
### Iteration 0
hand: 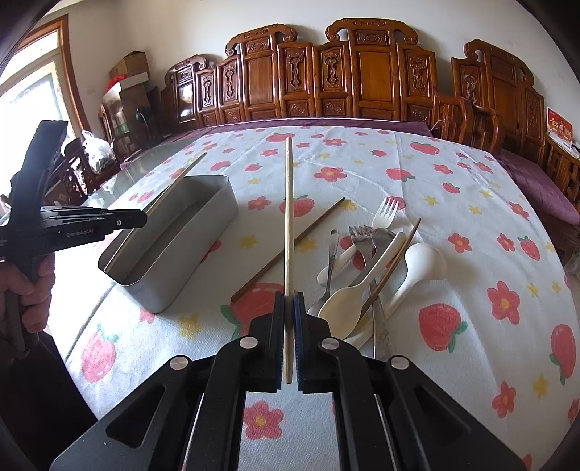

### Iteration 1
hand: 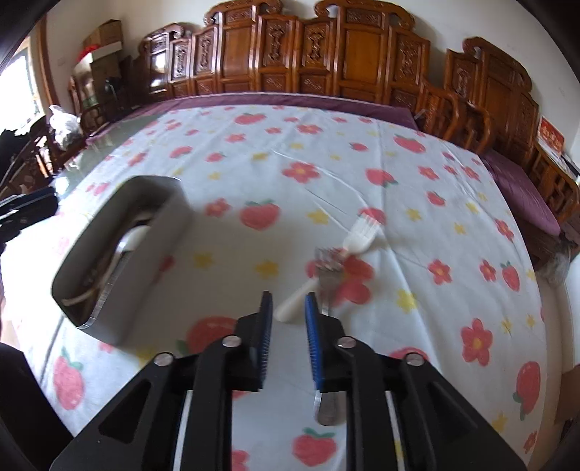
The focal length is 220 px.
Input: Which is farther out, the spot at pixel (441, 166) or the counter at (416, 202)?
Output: The spot at pixel (441, 166).
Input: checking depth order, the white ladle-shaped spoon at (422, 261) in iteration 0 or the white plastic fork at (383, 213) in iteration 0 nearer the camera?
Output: The white ladle-shaped spoon.
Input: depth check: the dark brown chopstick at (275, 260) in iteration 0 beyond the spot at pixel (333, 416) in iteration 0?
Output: Yes.
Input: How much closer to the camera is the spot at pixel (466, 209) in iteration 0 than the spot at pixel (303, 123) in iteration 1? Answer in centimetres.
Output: 19.2 cm.
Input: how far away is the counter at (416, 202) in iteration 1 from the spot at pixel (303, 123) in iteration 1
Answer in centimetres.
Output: 31.1 cm.
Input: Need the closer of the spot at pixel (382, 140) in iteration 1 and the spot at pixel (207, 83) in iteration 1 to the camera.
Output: The spot at pixel (382, 140) in iteration 1.
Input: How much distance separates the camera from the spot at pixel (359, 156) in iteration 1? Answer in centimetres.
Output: 36.3 cm.
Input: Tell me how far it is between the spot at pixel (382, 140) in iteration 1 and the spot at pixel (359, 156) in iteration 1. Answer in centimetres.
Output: 10.9 cm.
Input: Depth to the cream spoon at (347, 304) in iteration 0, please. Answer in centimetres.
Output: 17.5 cm.
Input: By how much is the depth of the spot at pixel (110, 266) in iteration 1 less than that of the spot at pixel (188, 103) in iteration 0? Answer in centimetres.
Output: 120.2 cm.
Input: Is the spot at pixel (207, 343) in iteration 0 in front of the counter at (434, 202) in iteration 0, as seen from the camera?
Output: Yes.
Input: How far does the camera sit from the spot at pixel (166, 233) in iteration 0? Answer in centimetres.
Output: 31.9 cm.
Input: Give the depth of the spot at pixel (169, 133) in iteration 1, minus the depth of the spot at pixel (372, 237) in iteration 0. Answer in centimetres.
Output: 24.5 cm.
